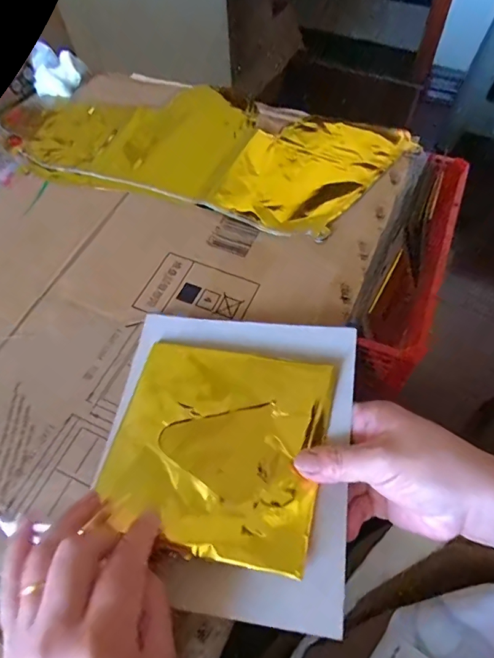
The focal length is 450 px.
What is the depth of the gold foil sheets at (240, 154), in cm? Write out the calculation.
Endpoints: (38, 115), (370, 188)
True size ~ 36.1 cm
Size in the image = sqrt((370 - 38)**2 + (188 - 115)**2) = 340 px
Depth = focal length * true size / size in the image = 450 * 36.1 / 340 = 47.8 cm
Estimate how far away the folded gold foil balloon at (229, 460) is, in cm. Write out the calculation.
Endpoints: (103, 460), (317, 495)
True size ~ 14.1 cm
Size in the image = sqrt((317 - 103)**2 + (495 - 460)**2) = 217 px
Depth = focal length * true size / size in the image = 450 * 14.1 / 217 = 29.2 cm
